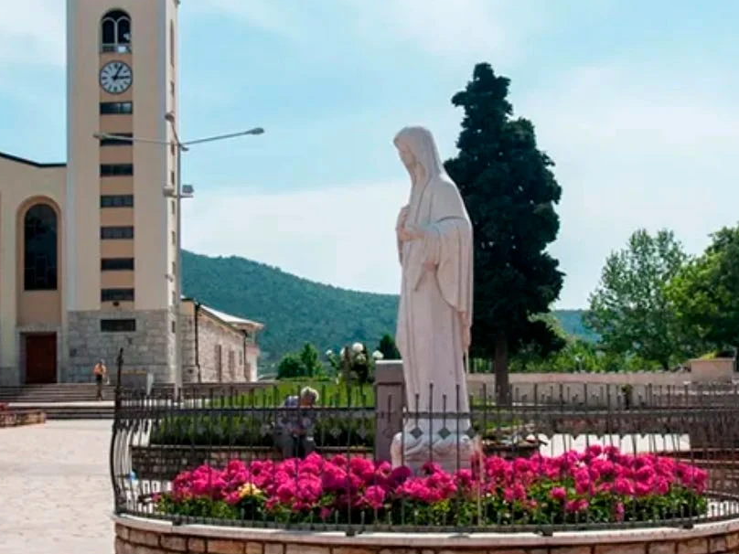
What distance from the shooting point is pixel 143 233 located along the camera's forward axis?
167 ft

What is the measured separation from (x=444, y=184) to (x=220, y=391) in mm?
6072

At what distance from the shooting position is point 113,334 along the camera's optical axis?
51.0 meters

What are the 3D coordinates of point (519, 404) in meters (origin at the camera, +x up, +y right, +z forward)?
(-0.93, 1.08, 9.64)

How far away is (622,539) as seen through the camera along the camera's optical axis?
7881mm

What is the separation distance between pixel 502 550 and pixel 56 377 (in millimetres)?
46356

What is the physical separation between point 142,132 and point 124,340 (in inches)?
324

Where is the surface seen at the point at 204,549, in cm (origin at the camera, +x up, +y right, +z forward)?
(-171, -103, 822)

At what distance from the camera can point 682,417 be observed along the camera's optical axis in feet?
30.9

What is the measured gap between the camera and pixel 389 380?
450 inches

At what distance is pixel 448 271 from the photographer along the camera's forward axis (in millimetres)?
9930

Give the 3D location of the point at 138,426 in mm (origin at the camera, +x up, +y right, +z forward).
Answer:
(-1105, -1708, 9658)

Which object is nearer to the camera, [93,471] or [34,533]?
[34,533]

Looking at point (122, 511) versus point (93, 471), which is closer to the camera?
point (122, 511)

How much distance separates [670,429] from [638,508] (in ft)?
3.85

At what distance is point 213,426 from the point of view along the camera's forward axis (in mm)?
11648

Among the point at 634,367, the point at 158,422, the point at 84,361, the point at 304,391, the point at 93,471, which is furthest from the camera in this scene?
the point at 634,367

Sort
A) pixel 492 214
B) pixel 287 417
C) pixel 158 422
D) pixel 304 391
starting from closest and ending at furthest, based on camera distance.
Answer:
pixel 158 422 < pixel 287 417 < pixel 304 391 < pixel 492 214

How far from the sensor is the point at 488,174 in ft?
121

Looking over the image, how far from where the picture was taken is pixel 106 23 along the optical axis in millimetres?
52218

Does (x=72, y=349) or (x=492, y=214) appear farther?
(x=72, y=349)

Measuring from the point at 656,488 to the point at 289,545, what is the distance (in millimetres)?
2460

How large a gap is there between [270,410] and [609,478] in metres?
2.79
